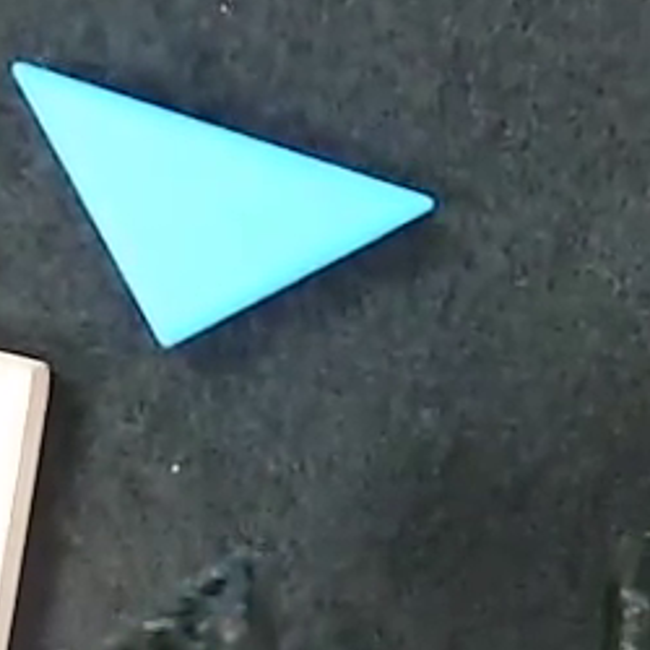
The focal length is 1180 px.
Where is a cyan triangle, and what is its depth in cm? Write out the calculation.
Location: (209, 198)
Opposite edges: (156, 336), (225, 129)
Size in pixels = √((225 - 156)² + (336 - 129)²) = 218 px
Real size ≈ 2.4 cm
Distance = focal length · real size / size in pixels = 1180 · 2.4 / 218 = 13.0 cm
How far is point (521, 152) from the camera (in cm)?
13.8
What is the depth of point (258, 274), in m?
0.130
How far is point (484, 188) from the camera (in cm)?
13.9
